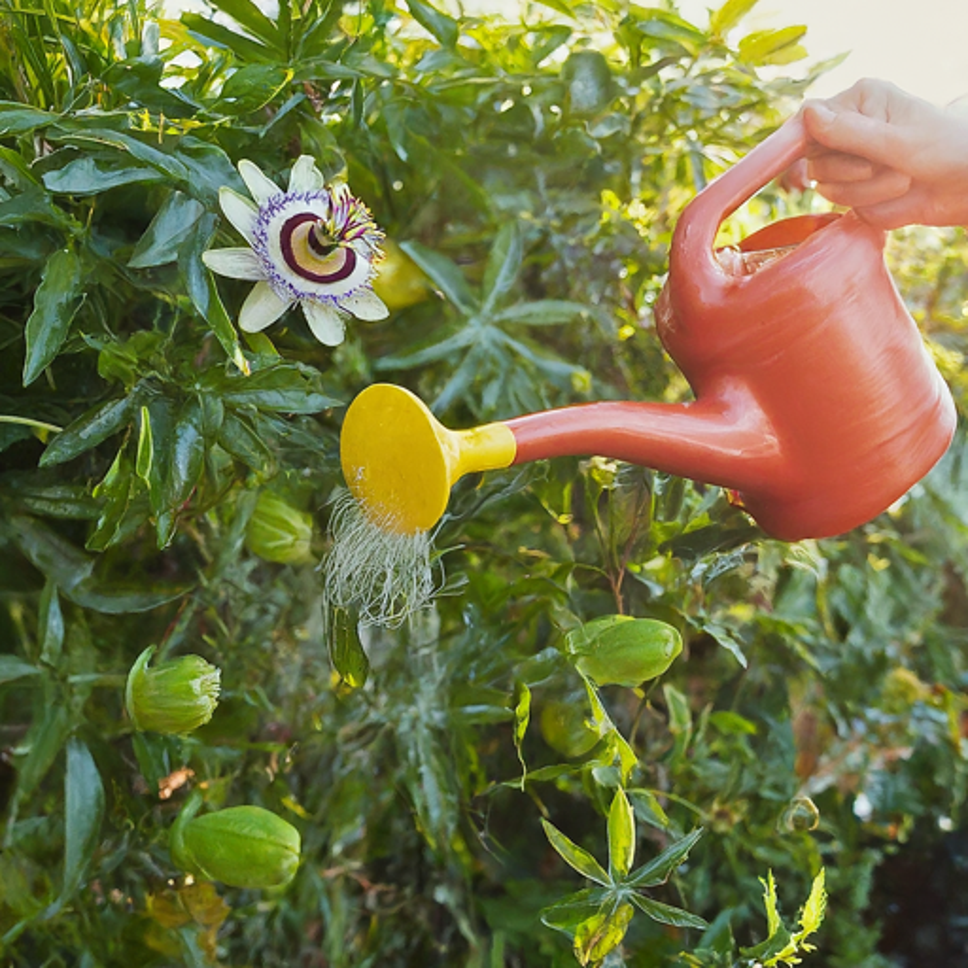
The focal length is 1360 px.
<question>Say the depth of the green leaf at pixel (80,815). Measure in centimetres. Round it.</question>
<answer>Around 65 cm</answer>
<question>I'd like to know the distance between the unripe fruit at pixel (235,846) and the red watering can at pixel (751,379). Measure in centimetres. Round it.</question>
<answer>Around 32 cm</answer>
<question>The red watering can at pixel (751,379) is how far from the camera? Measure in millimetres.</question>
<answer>Around 609 mm</answer>
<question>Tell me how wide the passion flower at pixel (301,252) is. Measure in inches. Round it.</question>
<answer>Around 3 in</answer>
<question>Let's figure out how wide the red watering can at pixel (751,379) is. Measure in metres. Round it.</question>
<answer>Around 0.14 m</answer>
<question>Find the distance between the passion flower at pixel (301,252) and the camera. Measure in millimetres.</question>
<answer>Around 605 mm</answer>
